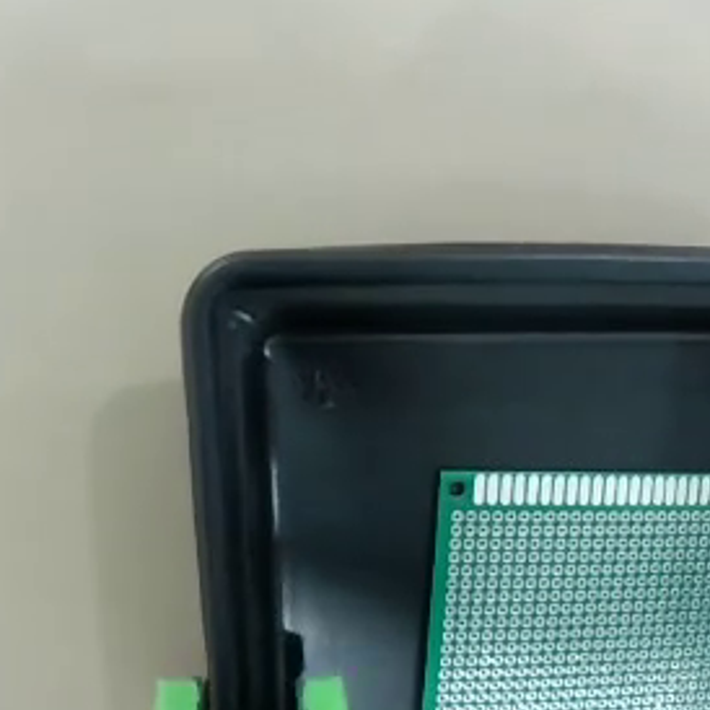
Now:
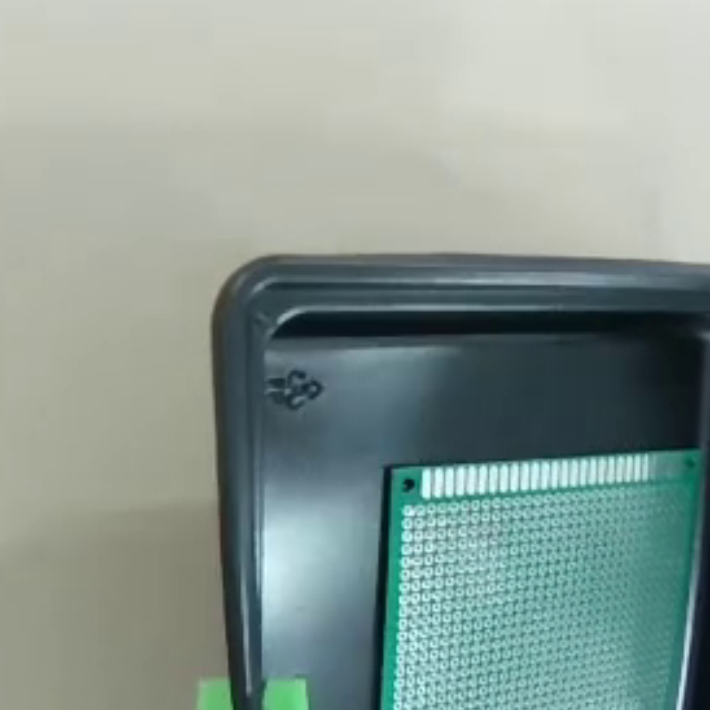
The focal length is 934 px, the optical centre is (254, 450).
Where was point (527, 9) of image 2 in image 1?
out of view
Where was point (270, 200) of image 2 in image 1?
[125, 2]
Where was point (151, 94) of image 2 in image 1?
out of view
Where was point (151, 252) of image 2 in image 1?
out of view
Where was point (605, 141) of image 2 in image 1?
out of view
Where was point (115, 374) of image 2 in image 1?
out of view
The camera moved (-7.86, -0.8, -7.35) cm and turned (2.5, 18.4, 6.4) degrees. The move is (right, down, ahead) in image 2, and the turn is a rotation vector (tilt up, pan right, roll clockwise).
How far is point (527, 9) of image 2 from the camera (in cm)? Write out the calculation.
Match in image 1: out of view, so can't triangulate
Depth ≈ 22.6 cm
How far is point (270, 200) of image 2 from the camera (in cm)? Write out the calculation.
Match in image 1: (125, 2)
Lens distortion: too large to triangulate
Depth ≈ 20.6 cm
